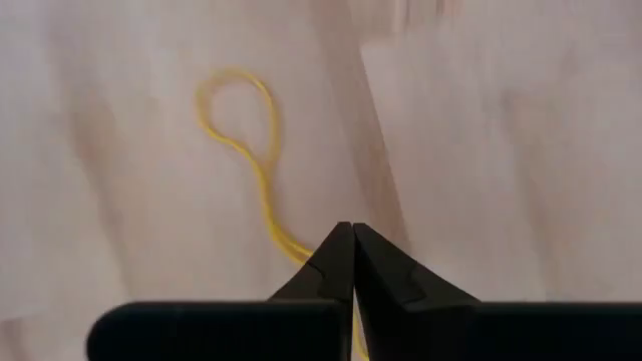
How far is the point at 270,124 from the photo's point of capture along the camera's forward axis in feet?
0.45

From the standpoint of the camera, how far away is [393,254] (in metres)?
0.08

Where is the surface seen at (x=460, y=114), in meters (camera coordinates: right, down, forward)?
(0.053, -0.027, 0.125)

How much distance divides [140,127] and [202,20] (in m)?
0.06

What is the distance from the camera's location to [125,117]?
149 mm

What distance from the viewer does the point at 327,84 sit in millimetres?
132

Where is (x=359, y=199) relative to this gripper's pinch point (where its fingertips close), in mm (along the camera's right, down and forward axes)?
(5, -13, 25)

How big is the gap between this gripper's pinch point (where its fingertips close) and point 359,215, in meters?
0.03

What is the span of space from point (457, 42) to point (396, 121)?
0.122ft

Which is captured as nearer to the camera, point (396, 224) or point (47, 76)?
point (396, 224)

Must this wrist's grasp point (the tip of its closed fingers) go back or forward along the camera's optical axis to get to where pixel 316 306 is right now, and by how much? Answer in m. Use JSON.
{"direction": "back", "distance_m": 0.074}

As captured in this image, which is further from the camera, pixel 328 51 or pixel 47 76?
pixel 47 76

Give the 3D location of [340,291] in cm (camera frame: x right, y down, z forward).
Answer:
(0.3, 2.1, 6.3)

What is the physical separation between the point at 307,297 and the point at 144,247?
0.12 metres

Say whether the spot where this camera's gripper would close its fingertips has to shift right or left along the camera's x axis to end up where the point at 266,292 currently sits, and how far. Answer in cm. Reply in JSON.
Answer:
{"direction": "left", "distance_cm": 3.6}

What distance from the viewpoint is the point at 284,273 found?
0.468 feet

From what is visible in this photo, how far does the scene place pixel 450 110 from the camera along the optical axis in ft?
0.41

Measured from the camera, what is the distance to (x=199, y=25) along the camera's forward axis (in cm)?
13.9

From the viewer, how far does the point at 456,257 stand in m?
0.13

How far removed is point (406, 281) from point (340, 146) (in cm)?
7.7

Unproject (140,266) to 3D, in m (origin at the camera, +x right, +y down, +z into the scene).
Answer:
(-0.087, 0.040, 0.154)

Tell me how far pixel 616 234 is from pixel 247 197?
0.14m

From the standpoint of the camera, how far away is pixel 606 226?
120 mm

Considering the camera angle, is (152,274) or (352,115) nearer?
(352,115)
